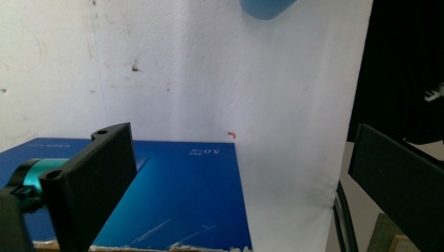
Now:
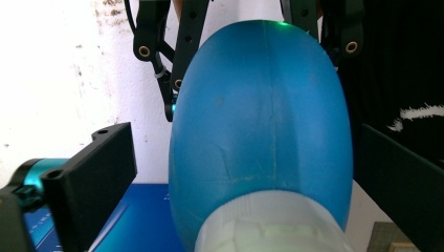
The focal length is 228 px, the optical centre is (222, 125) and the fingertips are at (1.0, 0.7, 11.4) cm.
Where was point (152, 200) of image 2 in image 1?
[176, 154]
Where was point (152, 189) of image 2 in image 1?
[174, 145]
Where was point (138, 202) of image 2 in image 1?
[160, 155]
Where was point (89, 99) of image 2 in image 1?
[103, 35]
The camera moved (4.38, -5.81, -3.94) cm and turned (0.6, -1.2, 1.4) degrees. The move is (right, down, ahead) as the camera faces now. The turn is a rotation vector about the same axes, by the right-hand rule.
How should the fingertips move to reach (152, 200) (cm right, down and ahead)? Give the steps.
In image 1: (176, 154)
Lens distortion: small
With the camera's turn undone = (176, 154) rotated by (-0.6, 1.2, -1.4) degrees = (182, 157)
Parallax in y = 157 - 200 = -43 px
Pixels from centre = 157 - 125 = 32 px
Depth = (focal length · move down - pixels from centre · move ahead) / parallax = (228 · (-5.81) - 32 · (-3.94)) / (-43) = (-1324.68 - (-126.08)) / (-43) = -1198.6 / (-43) = 27.9 cm
Right of the camera = (x - centre x) · depth / focal length = (152 - 222) · 27.9 / 228 = -8.6 cm
Down from the camera = (y - centre y) · depth / focal length = (200 - 125) · 27.9 / 228 = 9.2 cm
Offset = (right, down, depth) - fingertips = (-8.6, 9.2, 27.9) - (1.0, 0.7, 11.4) = (-9.6, 8.5, 16.5) cm
Would closing now pinch that exact spot? no
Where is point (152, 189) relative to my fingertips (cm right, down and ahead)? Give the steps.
In image 1: (174, 145)
Lens distortion: small
With the camera's turn undone = (174, 145) rotated by (-0.6, 1.2, -1.4) degrees = (179, 148)
Parallax in y = 148 - 189 = -41 px
Pixels from centre = 148 - 125 = 23 px
Depth = (focal length · move down - pixels from centre · move ahead) / parallax = (228 · (-5.81) - 23 · (-3.94)) / (-41) = (-1324.68 - (-90.62)) / (-41) = -1234.06 / (-41) = 30.1 cm
Right of the camera = (x - centre x) · depth / focal length = (152 - 222) · 30.1 / 228 = -9.2 cm
Down from the camera = (y - centre y) · depth / focal length = (189 - 125) · 30.1 / 228 = 8.4 cm
Offset = (right, down, depth) - fingertips = (-9.2, 8.4, 30.1) - (1.0, 0.7, 11.4) = (-10.2, 7.7, 18.7) cm
Would closing now pinch that exact spot? no
